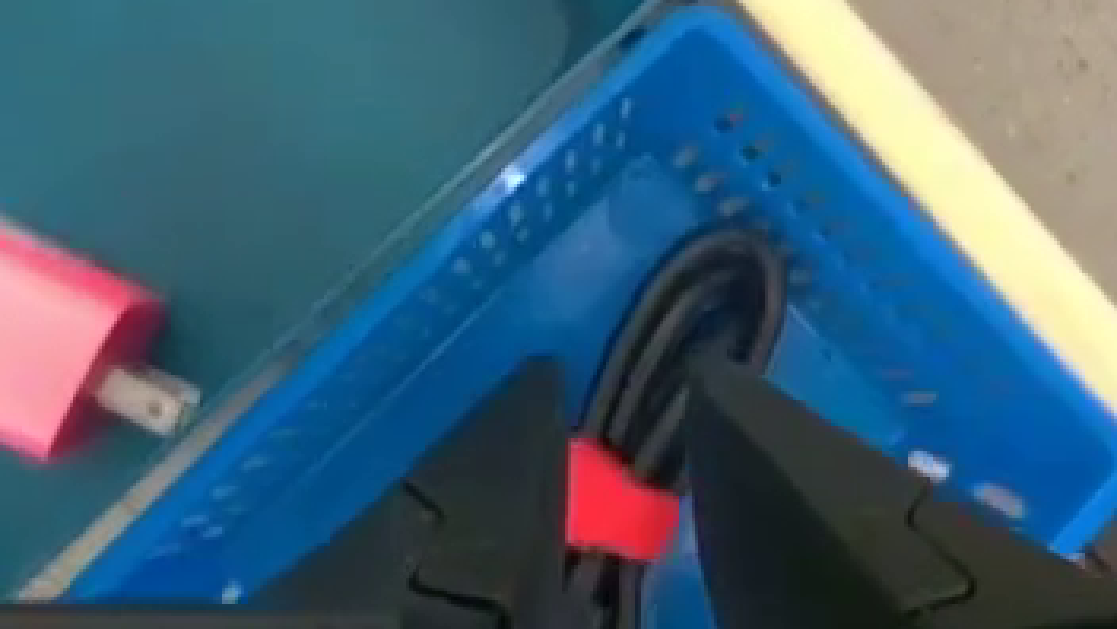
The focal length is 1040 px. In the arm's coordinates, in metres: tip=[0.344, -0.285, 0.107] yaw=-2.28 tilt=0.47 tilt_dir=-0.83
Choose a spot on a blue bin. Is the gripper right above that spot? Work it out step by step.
Blue bin: pixel (699, 144)
Where the gripper would land: (550, 357)
Offset right in the picture: about 0.028 m
Offset up in the picture: about 0.043 m
Picture right, in the arm's axes = (cos(yaw), sin(yaw)) = (cos(-2.28), sin(-2.28)) = (-0.651, -0.759)
Picture up, in the arm's axes = (-sin(yaw), cos(yaw)) = (0.759, -0.651)
Move = offset right * picture right + offset up * picture up = 0.028 * (-0.651, -0.759) + 0.043 * (0.759, -0.651) = (0.014, -0.049) m
New position = tip + move = (0.344, -0.285) + (0.014, -0.049) = (0.358, -0.334) m
Length of the move = sqrt(0.014^2 + (-0.049)^2) = 0.051 m
Lined up (within 0.02 m)? 0.051 >= 0.02, so no
